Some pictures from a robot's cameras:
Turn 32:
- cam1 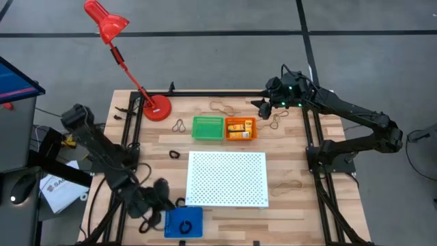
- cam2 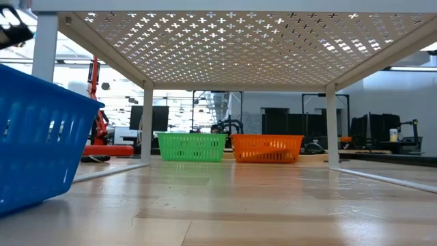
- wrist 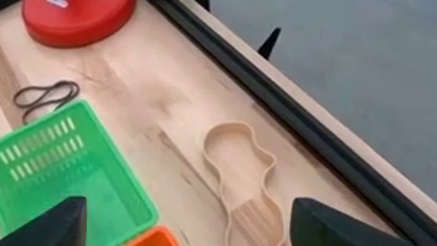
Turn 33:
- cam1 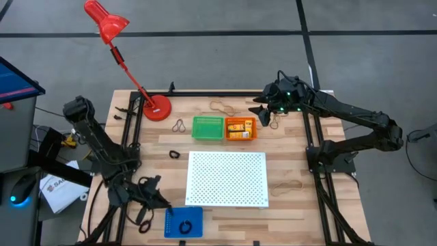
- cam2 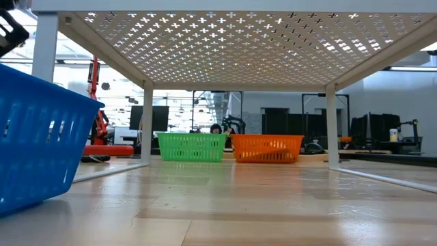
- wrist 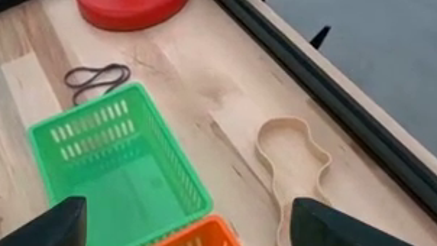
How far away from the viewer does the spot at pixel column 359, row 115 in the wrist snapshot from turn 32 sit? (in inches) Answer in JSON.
{"result_in": 62.5}

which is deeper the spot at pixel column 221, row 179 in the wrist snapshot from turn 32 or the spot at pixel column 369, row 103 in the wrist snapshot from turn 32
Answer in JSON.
{"result": "spot at pixel column 369, row 103 in the wrist snapshot from turn 32"}

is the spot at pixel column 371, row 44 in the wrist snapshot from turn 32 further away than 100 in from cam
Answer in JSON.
{"result": false}

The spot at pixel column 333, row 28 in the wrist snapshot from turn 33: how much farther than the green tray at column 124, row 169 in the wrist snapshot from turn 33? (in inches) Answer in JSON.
{"result_in": 55.1}

